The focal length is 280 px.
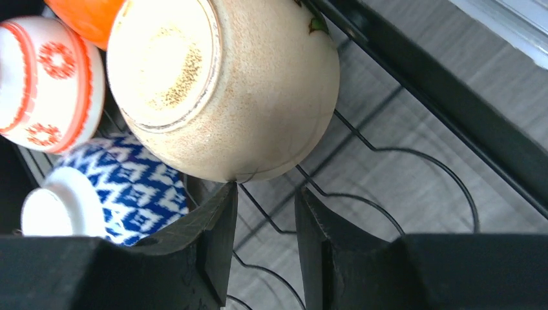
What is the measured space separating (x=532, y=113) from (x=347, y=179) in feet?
0.300

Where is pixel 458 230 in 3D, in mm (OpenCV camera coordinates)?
(98, 38, 145)

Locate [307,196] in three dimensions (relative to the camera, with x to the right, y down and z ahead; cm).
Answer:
(1.6, 1.7, 12.4)

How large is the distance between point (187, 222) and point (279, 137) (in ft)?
0.168

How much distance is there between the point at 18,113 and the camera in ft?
0.635

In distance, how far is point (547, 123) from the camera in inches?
5.03

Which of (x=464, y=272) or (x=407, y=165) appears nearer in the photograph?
(x=464, y=272)

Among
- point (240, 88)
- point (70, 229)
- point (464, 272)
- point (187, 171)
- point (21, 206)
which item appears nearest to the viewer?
point (464, 272)

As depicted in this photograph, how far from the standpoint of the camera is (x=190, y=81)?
103mm

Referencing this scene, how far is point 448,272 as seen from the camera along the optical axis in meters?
0.032

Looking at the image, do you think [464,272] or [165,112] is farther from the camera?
[165,112]

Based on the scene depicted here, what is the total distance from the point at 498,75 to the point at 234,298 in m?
0.211

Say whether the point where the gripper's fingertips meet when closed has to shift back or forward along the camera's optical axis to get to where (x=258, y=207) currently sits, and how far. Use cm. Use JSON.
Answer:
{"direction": "forward", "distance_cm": 4.1}

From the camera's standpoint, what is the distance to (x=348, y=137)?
16.5 centimetres

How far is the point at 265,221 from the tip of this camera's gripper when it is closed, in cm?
4.7

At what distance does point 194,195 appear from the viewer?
20.5 centimetres

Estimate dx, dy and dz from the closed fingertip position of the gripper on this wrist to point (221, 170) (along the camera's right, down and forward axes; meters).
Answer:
(-0.019, -0.012, -0.023)

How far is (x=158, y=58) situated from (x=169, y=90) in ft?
0.044

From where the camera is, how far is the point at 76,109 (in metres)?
0.203

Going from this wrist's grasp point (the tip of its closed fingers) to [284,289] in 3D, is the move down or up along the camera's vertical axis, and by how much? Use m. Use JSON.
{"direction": "down", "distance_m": 0.071}

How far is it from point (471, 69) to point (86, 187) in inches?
8.58

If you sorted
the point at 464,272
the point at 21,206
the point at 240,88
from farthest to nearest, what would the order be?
the point at 21,206
the point at 240,88
the point at 464,272

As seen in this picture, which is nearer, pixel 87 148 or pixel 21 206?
pixel 87 148

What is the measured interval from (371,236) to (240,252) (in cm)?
13.7

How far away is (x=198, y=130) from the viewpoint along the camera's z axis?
4.30 inches

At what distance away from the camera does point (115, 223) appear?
0.160 meters

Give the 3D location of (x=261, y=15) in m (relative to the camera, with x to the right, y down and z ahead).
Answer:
(-0.003, -0.053, 0.102)
